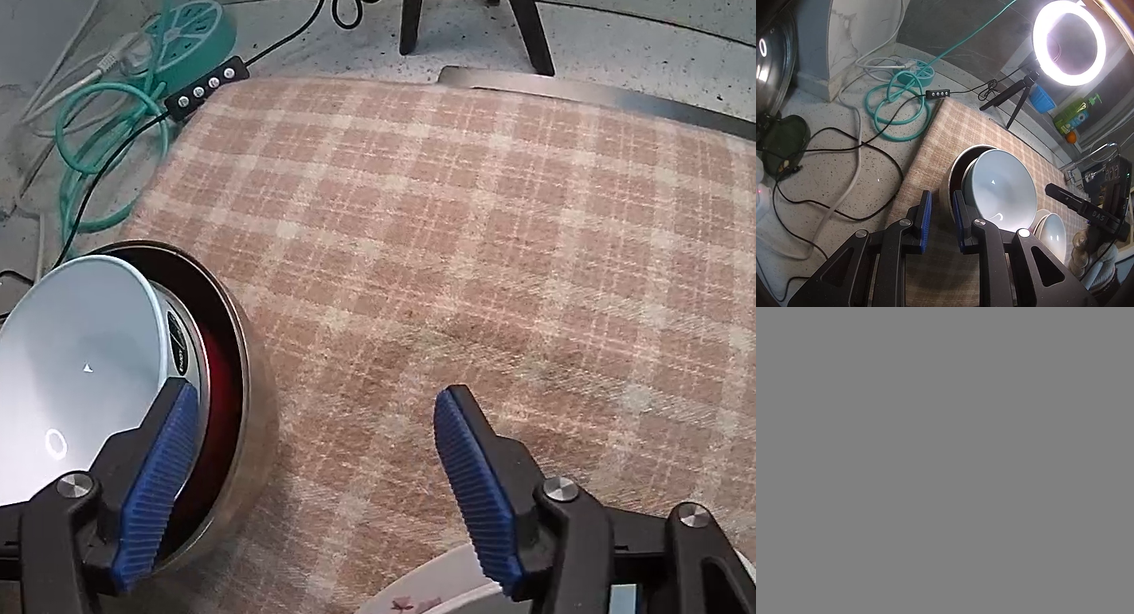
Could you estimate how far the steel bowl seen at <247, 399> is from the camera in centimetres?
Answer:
15.5 centimeters
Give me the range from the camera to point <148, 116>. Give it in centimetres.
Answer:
37.8 centimeters
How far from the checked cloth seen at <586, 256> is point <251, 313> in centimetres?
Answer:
16.6 centimeters
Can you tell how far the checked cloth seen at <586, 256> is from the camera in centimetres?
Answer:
21.5 centimeters
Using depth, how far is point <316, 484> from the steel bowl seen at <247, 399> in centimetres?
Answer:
7.1 centimeters
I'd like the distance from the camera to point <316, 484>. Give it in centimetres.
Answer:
20.6 centimeters
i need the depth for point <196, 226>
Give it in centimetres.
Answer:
27.6 centimeters
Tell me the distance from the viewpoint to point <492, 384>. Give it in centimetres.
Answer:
20.5 centimeters
